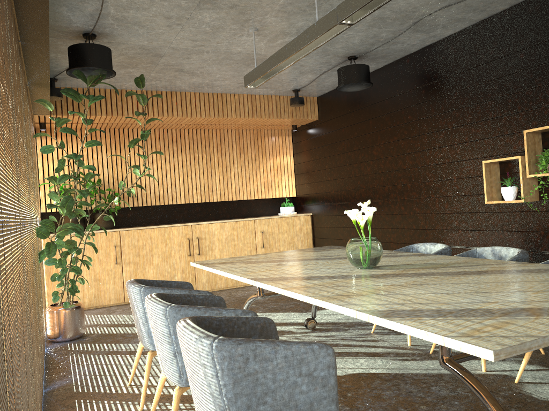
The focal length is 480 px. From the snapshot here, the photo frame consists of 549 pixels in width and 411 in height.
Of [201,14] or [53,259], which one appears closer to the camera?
[201,14]

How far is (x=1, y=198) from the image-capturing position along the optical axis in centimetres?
173

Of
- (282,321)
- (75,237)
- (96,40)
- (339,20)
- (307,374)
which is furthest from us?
(75,237)

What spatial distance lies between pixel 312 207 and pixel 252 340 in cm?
749

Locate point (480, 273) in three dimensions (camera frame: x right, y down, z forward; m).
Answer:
(1.37, 0.46, 3.17)

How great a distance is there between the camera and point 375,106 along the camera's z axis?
7.50 metres

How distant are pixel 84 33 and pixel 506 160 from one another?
4796 millimetres

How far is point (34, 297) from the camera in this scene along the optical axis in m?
3.71

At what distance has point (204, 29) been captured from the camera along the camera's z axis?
5.30 meters

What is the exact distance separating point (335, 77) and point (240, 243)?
343 cm

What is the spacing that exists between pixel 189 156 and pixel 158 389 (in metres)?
6.32

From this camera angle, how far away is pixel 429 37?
6.08m

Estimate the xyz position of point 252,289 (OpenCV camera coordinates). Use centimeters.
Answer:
(-39, 151, 851)

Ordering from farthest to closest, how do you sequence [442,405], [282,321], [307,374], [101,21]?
[282,321] > [101,21] > [442,405] > [307,374]

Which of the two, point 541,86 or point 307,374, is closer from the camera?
point 307,374

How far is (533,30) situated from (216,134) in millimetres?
5857

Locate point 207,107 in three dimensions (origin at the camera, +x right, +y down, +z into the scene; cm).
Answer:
(-114, -168, 814)

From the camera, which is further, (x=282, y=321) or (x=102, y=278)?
(x=102, y=278)

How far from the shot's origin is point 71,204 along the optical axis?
17.2 ft

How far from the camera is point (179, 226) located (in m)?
8.41

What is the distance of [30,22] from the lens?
3775mm

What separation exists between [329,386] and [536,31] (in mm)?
4600

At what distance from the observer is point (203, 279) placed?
8560 mm
